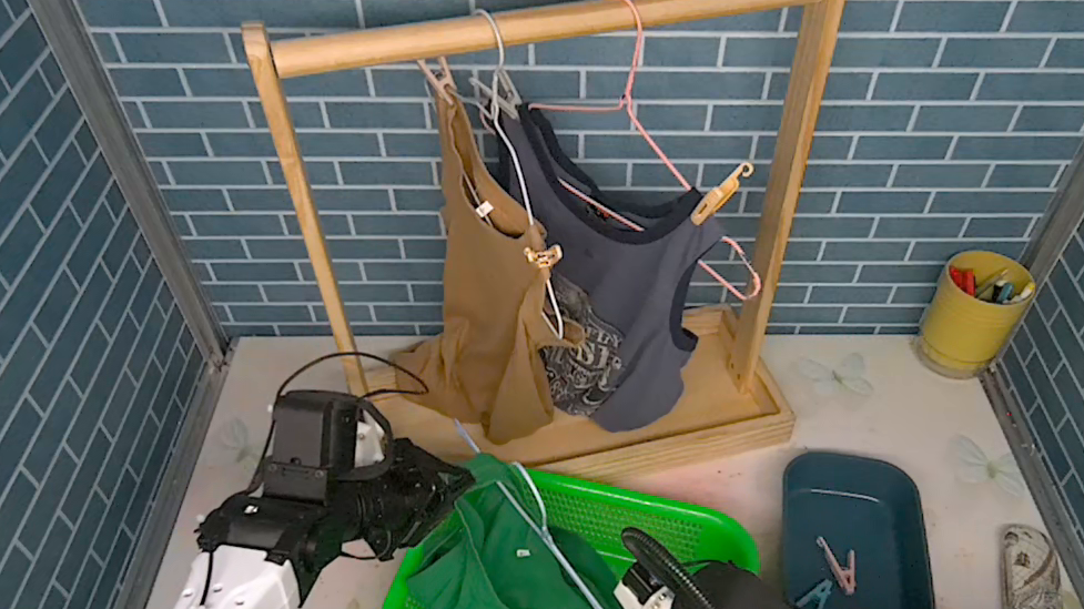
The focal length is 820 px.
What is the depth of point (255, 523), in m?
0.572
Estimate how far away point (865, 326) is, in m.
1.261
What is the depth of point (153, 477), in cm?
111.7
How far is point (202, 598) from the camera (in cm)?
51.4
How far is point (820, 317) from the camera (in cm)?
123.9
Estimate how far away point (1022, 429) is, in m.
1.200
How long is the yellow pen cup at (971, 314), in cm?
18.3
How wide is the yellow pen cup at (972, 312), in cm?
12.7
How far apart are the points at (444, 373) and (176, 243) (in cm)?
40.2
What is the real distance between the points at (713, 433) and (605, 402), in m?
0.149
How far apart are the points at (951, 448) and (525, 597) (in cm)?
63.4
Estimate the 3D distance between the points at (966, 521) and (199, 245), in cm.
108.6
